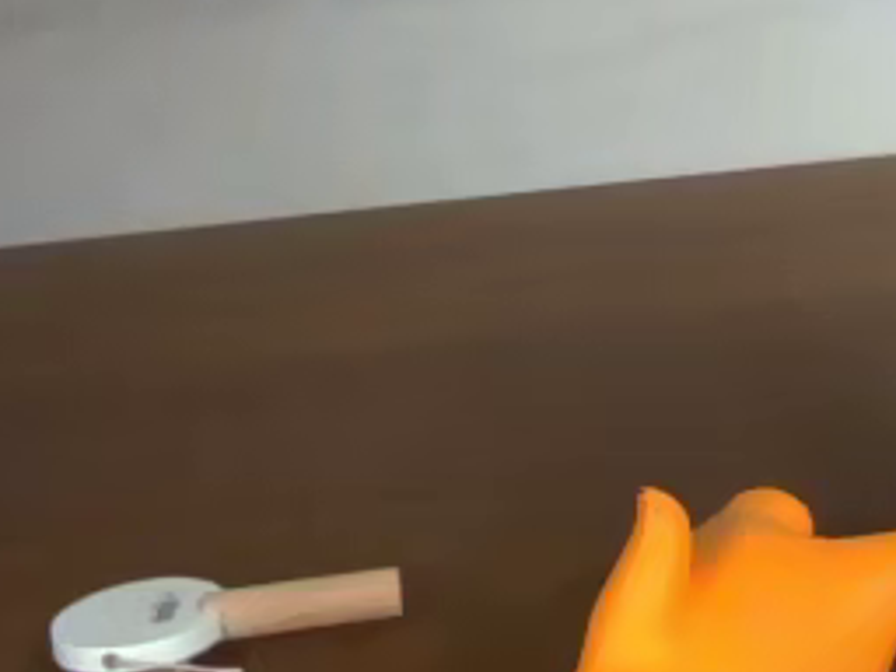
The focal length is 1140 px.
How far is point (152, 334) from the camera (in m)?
0.522
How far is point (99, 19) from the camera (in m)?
0.567
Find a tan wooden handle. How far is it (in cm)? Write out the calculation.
Position in the image: (337, 600)
Edge pixels: (219, 615), (400, 591)
Span in the image = √((400 − 219)² + (615 − 591)²) = 183 px
Physical span ≈ 5.3 cm
Depth = focal length × physical span ÷ span in the image = 1140 × 5.3 ÷ 183 = 33.0 cm
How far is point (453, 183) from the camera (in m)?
0.618
